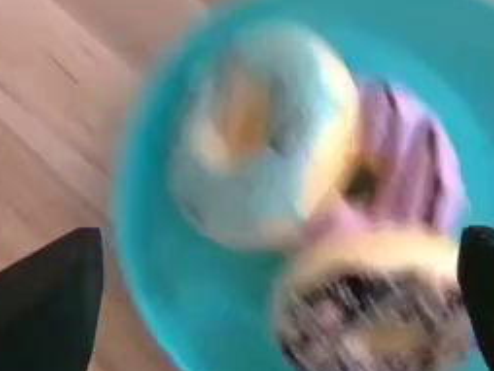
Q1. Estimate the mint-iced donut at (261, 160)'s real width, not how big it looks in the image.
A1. ~6.7 centimeters.

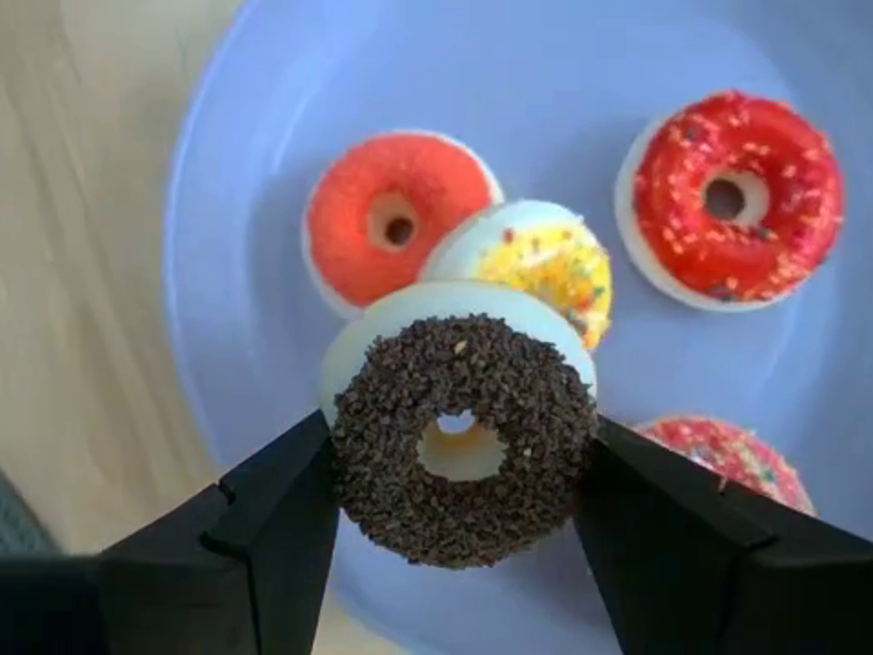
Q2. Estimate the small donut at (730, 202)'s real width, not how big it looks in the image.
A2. ~4.8 centimeters.

